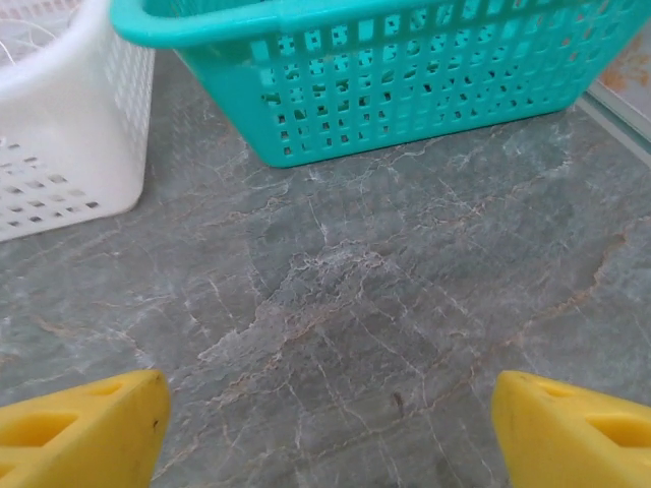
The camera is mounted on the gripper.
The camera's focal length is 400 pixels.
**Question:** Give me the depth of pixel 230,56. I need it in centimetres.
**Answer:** 15.2

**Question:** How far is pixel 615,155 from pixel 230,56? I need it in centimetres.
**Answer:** 20.6

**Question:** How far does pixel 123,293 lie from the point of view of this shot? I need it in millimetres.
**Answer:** 202

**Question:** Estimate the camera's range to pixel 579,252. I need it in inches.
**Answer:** 7.2

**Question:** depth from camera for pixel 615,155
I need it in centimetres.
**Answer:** 21.5

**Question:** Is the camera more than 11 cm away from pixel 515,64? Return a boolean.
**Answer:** true

